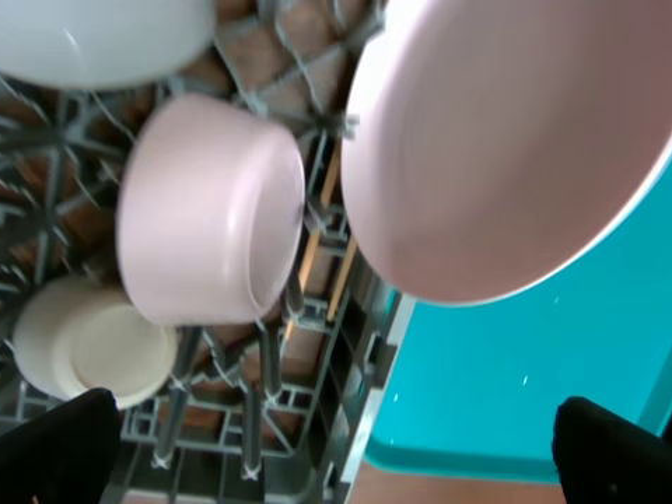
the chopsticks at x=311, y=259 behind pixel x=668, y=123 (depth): 6.7 in
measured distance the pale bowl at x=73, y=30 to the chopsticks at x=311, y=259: 7.0 in
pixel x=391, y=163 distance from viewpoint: 9.9 in
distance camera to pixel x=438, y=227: 8.7 in
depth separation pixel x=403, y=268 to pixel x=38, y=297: 1.5 in
